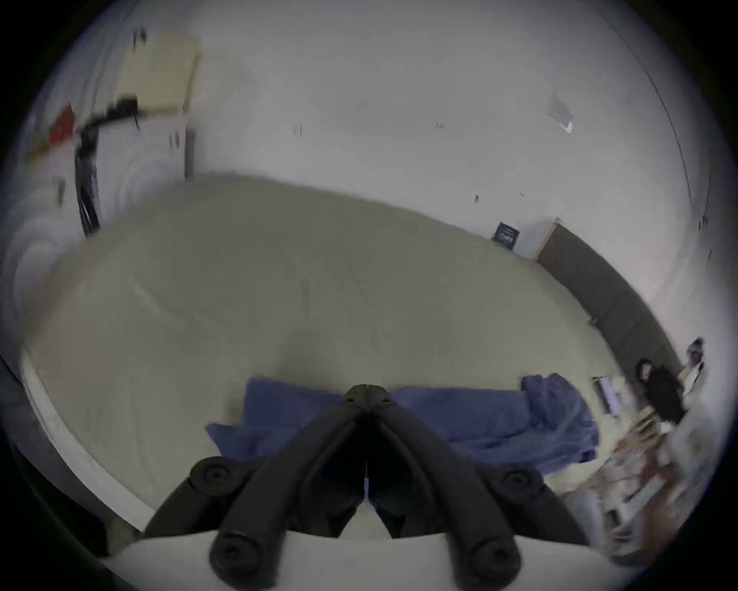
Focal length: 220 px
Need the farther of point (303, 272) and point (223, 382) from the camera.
point (303, 272)
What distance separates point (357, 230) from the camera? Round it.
approximately 62 cm
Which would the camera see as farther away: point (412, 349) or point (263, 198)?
point (263, 198)
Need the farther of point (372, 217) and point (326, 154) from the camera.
point (326, 154)
